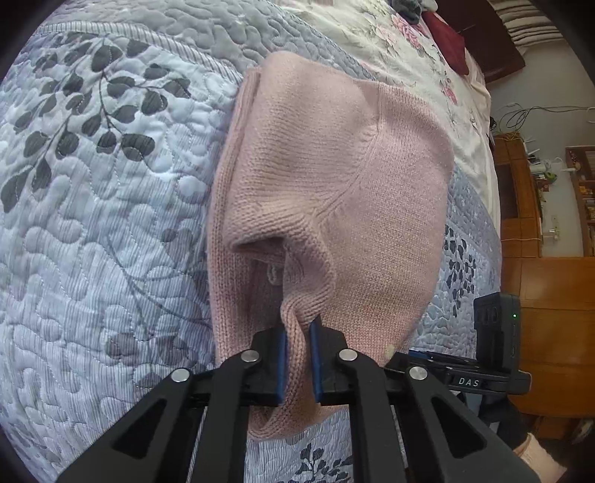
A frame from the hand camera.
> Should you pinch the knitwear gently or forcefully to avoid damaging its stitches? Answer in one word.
Gently
> Please give distance of the spot at pixel (165, 146) from the cream floral bedspread at (420, 74). Use millimeters. Digits only.
587
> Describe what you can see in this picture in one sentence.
Two black gripper jaws are at a folded pink knitted garment lying on a pale blue-grey quilted cover with a dark leaf pattern, with a cream floral cloth and wooden furniture beyond.
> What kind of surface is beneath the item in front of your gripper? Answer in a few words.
A quilted, leaf-patterned bed cover
> What's the distance to the spot at pixel (246, 245) from the camera position? Use millimeters. Digits only.
111
> Compare the depth of the pink knitted garment at (334, 178) and the cream floral bedspread at (420, 74); which is closer to the camera?
pink knitted garment
> The spot at pixel (102, 275): more than 200 millimeters from the lens or not?
No
